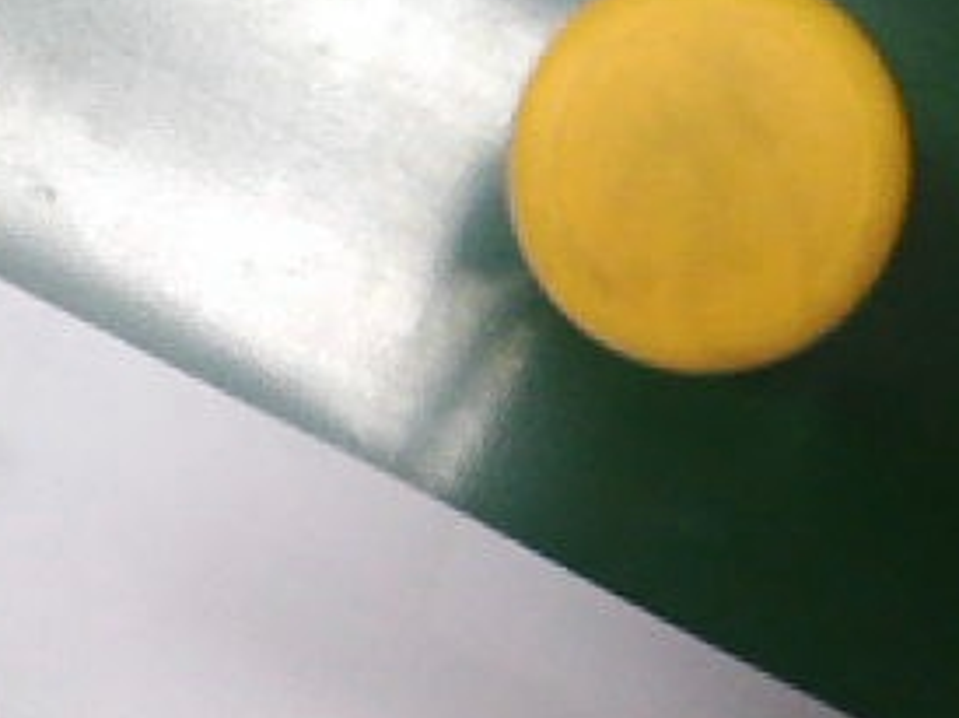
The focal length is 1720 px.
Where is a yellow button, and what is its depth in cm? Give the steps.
Position in the image: (708, 145)
Endpoints: (512, 164), (911, 164)
Span in pixels = 911 - 512 = 399 px
Actual span ≈ 4.1 cm
Distance = focal length × actual span / span in pixels = 1720 × 4.1 / 399 = 17.7 cm
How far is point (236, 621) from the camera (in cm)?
31.4
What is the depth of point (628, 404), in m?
0.237
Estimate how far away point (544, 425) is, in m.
0.238
